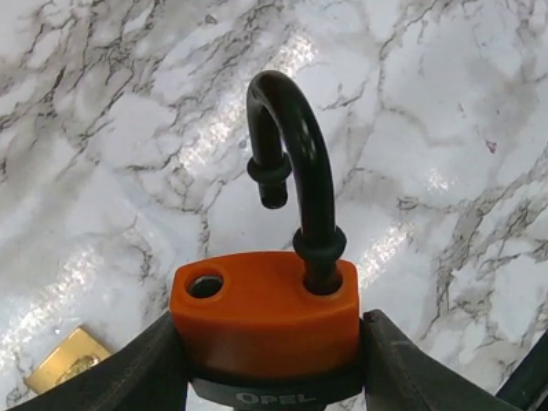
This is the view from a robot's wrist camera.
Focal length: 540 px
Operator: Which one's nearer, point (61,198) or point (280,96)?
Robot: Going with point (280,96).
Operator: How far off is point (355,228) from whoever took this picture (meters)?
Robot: The camera is 0.309 metres from point (355,228).
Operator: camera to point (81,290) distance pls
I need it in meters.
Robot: That's 0.275 metres.
